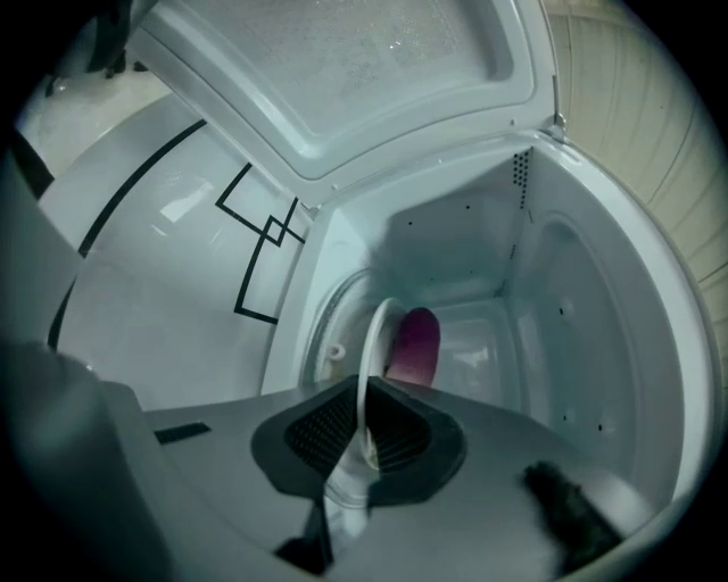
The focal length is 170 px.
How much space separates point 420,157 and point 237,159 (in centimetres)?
15.7

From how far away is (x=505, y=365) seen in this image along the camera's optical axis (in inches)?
8.69

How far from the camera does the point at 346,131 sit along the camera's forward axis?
0.111m

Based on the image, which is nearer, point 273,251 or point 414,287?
point 273,251

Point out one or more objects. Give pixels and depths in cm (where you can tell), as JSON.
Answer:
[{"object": "turntable", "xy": [329, 330], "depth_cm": 11.8}, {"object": "white plate", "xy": [366, 364]}]

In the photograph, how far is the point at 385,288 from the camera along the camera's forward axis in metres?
0.216

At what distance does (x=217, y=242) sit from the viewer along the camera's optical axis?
0.327 feet

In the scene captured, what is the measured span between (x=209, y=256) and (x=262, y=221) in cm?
5.7

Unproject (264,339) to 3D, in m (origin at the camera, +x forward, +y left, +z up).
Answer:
(0.121, 0.080, -0.039)

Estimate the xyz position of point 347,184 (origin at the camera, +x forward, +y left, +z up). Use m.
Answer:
(0.146, 0.019, 0.096)

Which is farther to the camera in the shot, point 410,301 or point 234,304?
point 410,301

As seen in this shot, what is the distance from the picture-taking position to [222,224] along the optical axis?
0.338 feet

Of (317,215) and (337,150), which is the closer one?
(337,150)

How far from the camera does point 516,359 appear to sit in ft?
0.676

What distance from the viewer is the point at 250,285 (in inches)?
4.73

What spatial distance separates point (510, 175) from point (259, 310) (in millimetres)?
232

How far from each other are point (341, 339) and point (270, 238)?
0.358 feet

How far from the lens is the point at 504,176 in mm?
107
